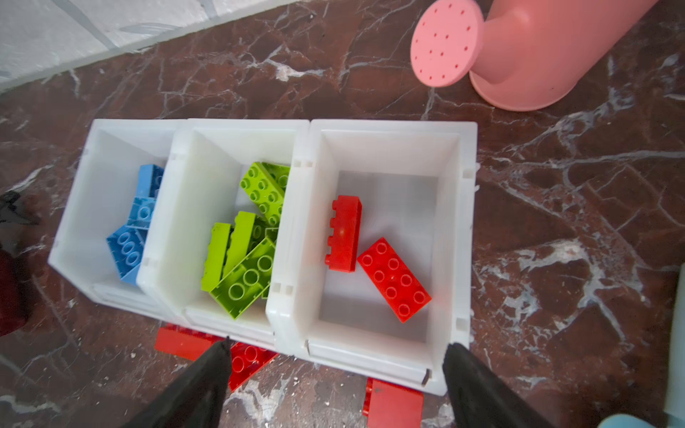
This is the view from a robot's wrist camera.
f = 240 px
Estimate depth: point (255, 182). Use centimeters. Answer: 25.2 centimeters
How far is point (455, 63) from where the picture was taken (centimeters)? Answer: 13.9 centimeters
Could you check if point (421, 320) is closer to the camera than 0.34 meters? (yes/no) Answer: Yes
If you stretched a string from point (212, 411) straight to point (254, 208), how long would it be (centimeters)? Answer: 21.1 centimeters
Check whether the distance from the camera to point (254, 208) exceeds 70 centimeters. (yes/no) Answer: No
